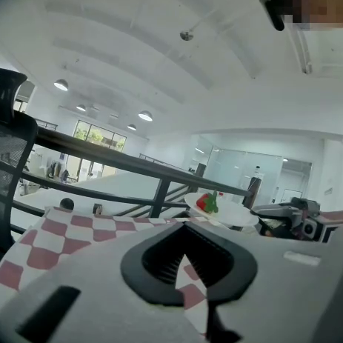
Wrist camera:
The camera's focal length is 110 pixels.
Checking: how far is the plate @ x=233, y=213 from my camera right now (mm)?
The depth is 212 millimeters.
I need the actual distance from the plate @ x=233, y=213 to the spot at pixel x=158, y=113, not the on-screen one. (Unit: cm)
It's about 574.0 centimeters.
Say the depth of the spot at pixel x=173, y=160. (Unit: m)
Roughly 4.289 meters.
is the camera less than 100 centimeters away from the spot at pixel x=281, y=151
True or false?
false
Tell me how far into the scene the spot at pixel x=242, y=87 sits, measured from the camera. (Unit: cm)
Depth: 209.8 centimeters.
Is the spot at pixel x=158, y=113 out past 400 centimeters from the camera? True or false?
true
